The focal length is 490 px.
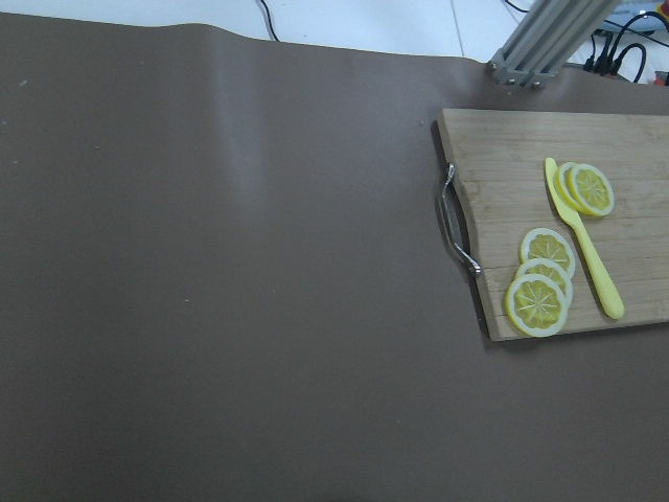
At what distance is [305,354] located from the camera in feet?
1.31

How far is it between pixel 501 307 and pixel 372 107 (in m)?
0.24

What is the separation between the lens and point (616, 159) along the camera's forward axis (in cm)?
53.3

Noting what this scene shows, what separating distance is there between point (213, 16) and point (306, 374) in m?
0.49

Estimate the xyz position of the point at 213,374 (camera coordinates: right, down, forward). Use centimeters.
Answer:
(-9.4, 9.4, 37.8)

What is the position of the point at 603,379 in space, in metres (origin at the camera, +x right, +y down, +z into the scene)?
(0.253, 0.118, 0.457)

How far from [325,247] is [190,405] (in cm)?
17.1

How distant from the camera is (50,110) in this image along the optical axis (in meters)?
0.42

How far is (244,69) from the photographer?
1.591 feet

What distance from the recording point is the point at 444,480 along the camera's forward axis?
0.39 meters

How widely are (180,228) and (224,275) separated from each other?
0.183 feet

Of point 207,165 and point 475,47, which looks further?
point 475,47

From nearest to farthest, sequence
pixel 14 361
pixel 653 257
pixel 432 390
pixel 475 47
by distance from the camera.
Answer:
pixel 14 361 → pixel 432 390 → pixel 653 257 → pixel 475 47

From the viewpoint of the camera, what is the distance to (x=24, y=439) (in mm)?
335

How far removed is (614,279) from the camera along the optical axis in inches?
18.82

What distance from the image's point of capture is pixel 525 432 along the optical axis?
42.0 cm

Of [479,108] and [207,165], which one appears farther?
[479,108]

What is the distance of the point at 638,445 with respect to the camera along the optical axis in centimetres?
44.1

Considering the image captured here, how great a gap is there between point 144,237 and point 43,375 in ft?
0.41

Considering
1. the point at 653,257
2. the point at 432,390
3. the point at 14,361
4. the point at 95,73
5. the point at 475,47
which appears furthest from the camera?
the point at 475,47

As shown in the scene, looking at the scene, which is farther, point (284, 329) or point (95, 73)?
point (95, 73)

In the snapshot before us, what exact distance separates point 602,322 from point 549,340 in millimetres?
54

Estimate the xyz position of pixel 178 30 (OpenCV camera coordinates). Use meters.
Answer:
(-0.156, -0.222, 0.483)
